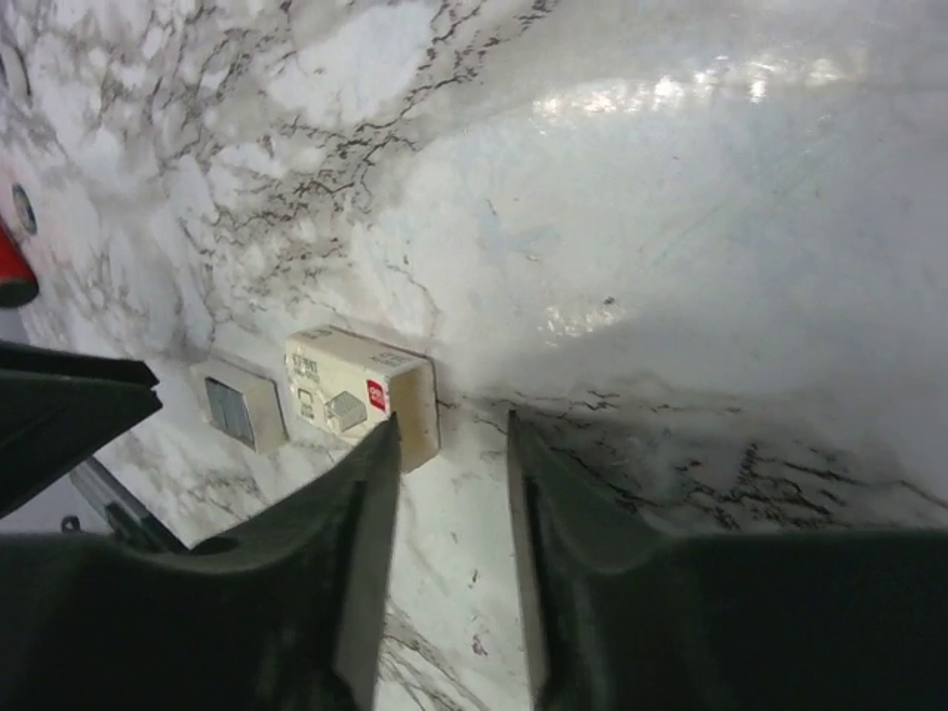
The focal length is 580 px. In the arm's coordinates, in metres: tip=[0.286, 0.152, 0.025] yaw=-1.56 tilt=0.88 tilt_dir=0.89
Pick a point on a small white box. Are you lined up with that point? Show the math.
Small white box: pixel (350, 381)
Spot straight below the gripper: (489, 418)
Error right in the picture ~ -0.039 m
Error up in the picture ~ 0.004 m
Picture right, in the arm's axes = (cos(yaw), sin(yaw)) = (cos(-1.56), sin(-1.56)) = (0.011, -1.000)
Picture up, in the arm's axes = (-sin(yaw), cos(yaw)) = (1.000, 0.011)
Move = error right * picture right + error up * picture up = -0.039 * (0.011, -1.000) + 0.004 * (1.000, 0.011) = (0.004, 0.039) m
New position = tip + move = (0.286, 0.152) + (0.004, 0.039) = (0.290, 0.191) m
Distance to move = sqrt(0.004**2 + 0.039**2) = 0.039 m
Lined up (within 0.02 m)? 0.039 >= 0.02, so no
